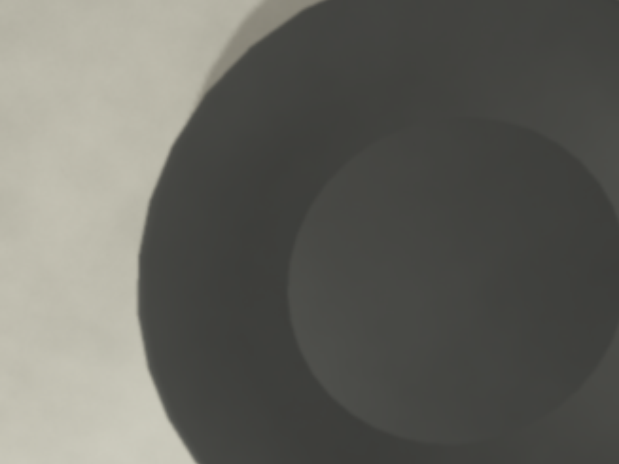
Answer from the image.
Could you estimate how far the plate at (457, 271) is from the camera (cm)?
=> 27.4
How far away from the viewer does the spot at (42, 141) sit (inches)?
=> 10.7
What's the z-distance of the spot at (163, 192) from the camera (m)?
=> 0.250
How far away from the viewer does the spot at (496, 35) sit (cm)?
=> 24.2
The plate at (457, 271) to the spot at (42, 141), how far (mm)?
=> 151
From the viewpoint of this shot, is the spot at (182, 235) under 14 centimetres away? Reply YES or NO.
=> NO.
